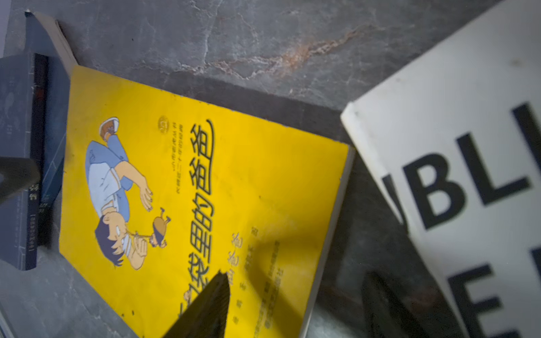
[request] Estimate how far from the lens the white book at pixel <495, 136> is. Roughly is fine.
[reply] 4 cm
[request] The spot at pixel <353, 106> vs the spot at pixel <96, 114>: is the first one farther from the camera?
[reply] No
[request] distance camera the spot at pixel <131, 169>
Roughly is fine.
[reply] 15 cm
[request] I'm trying to figure out how much farther back the spot at pixel <100, 58> is than the spot at pixel <200, 226>. Any idea? Roughly is fine.
[reply] 8 cm
[request] What's the depth to the spot at pixel <223, 45>? Roughly is fine.
[reply] 14 cm
[request] Give me the range from the camera to the spot at pixel <181, 154>. Roughly is fine.
[reply] 13 cm
